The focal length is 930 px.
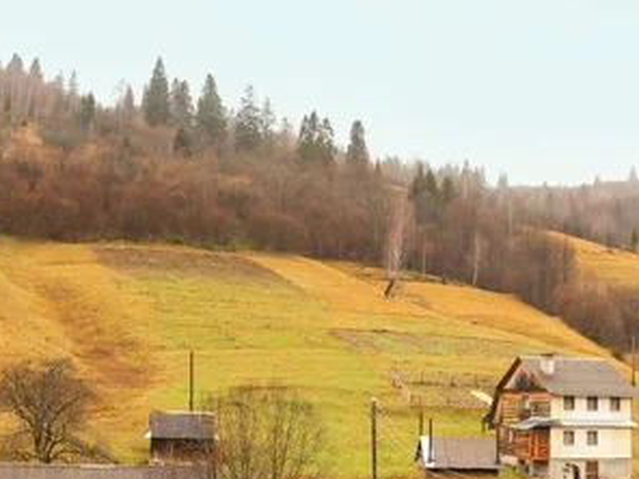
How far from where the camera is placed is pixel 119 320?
256ft

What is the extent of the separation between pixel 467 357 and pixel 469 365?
3361mm

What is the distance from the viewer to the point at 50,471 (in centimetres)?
3488

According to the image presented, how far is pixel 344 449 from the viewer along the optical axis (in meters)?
49.0

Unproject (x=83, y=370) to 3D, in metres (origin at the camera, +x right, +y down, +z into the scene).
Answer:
(-16.41, 9.10, 63.83)

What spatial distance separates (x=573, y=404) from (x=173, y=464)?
27.6 metres

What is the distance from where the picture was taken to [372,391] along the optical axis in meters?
61.4

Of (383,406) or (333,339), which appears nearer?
(383,406)

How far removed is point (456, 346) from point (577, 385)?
24568 millimetres

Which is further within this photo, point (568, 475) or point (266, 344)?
point (266, 344)

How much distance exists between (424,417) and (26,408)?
80.5 feet

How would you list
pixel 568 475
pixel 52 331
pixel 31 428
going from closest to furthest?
pixel 31 428 < pixel 568 475 < pixel 52 331

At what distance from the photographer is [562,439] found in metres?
53.4

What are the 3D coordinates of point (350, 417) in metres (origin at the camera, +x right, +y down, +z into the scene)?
(1.89, 10.77, 55.39)

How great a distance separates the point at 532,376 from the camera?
183ft

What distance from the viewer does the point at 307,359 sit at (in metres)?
69.1

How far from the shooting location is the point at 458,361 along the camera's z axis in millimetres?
73435

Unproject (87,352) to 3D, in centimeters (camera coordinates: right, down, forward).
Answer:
(-1763, 865, 6991)

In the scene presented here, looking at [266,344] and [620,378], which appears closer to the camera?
[620,378]

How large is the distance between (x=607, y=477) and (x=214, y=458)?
32.8 meters

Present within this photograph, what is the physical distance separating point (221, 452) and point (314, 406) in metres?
24.6

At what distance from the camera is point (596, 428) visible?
54004mm

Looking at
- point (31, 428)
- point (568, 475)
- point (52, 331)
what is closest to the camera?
point (31, 428)
